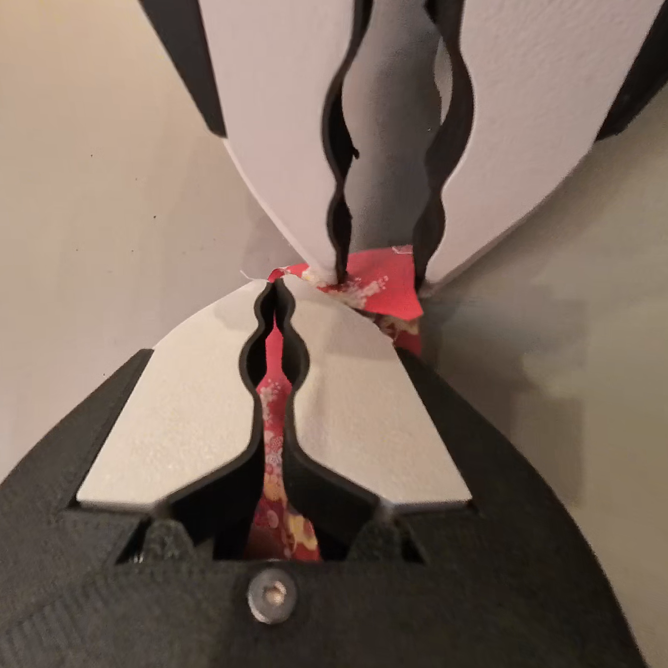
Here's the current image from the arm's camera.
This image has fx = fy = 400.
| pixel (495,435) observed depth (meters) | 0.08 |
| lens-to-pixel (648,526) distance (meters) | 0.12 |
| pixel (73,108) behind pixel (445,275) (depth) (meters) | 0.06 |
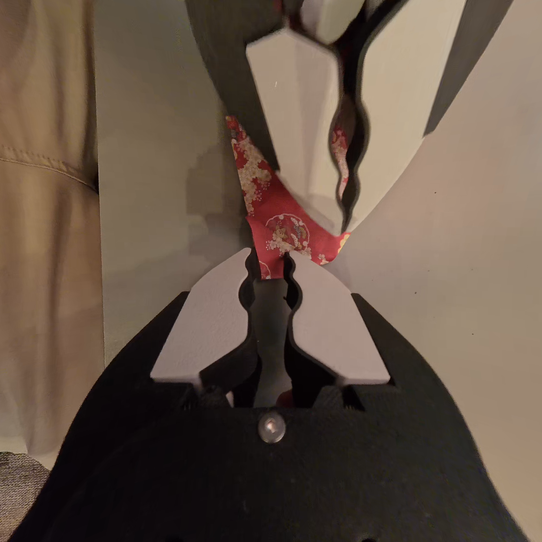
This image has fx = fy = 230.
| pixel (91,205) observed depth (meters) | 0.19 |
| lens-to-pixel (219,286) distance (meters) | 0.10 |
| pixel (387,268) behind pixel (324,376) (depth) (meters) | 0.08 |
